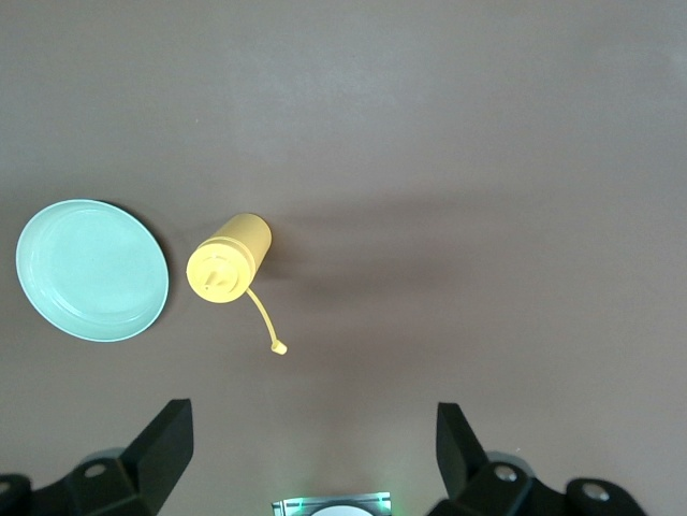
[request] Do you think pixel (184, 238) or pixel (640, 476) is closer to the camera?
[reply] Pixel (184, 238) and pixel (640, 476) differ in depth, and the closer of them is pixel (184, 238).
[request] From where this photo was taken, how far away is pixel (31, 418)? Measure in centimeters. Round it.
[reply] The camera sees pixel (31, 418) at a depth of 64 centimeters.
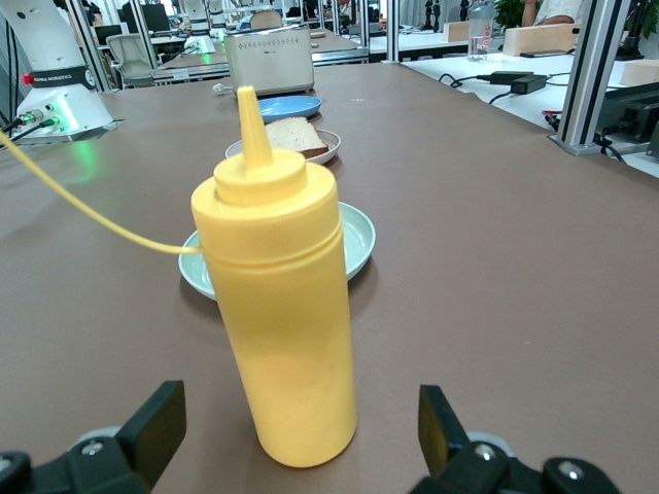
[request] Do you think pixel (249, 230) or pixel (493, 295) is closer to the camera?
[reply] Pixel (249, 230) and pixel (493, 295) differ in depth, and the closer of them is pixel (249, 230).
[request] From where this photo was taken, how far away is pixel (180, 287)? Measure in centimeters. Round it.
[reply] The camera sees pixel (180, 287) at a depth of 39 centimeters.
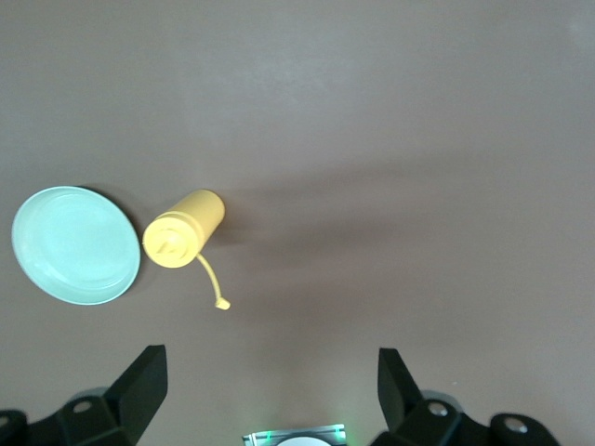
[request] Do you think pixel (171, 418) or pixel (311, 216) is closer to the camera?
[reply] Pixel (171, 418) and pixel (311, 216) differ in depth, and the closer of them is pixel (311, 216).
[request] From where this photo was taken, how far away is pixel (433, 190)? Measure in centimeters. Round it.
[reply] The camera sees pixel (433, 190) at a depth of 55 centimeters.
